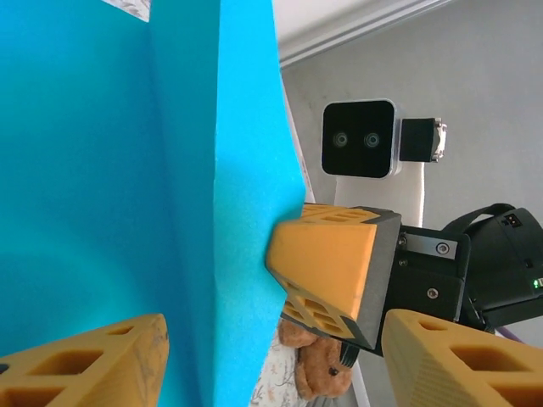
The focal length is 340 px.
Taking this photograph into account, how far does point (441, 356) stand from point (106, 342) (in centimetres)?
7.0

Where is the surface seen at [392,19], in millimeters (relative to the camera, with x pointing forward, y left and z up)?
(693, -261, 385)

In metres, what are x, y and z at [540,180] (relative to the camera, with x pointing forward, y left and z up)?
(0.624, -0.516, 0.044)

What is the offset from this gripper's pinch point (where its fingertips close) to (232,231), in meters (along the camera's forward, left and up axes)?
(0.006, 0.012, 0.027)

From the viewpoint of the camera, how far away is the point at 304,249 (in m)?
0.112

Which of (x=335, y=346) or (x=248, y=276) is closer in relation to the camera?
(x=248, y=276)

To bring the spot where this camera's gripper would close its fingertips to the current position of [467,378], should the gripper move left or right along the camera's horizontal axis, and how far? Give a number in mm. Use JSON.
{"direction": "right", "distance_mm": 33}

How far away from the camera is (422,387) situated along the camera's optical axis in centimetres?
7.1

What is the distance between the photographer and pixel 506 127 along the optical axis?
0.647m

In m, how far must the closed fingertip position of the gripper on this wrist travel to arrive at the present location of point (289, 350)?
0.582

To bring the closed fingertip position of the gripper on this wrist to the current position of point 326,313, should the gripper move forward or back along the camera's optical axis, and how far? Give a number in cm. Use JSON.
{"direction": "forward", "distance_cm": 2.9}

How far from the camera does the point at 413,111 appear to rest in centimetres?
71.3

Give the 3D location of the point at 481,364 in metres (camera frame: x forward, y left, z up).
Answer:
(0.071, -0.046, -0.035)

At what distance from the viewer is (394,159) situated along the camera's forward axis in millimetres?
177

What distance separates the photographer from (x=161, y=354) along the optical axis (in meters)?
0.090

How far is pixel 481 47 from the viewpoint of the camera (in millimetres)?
665

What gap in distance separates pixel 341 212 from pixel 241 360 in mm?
72

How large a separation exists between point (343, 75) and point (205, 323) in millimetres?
767

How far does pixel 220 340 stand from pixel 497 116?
0.753 m

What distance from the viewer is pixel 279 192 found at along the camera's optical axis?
0.111 m

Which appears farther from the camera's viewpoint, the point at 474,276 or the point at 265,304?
the point at 474,276

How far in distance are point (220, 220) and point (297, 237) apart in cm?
2.9

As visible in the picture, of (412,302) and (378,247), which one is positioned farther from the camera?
(412,302)

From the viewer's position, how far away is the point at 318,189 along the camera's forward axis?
0.787 metres

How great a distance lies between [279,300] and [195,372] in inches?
1.50

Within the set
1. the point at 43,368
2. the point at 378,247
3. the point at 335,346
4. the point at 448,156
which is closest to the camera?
the point at 43,368

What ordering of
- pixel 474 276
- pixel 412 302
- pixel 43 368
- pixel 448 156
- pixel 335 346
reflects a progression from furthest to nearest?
pixel 448 156 > pixel 335 346 > pixel 474 276 > pixel 412 302 > pixel 43 368
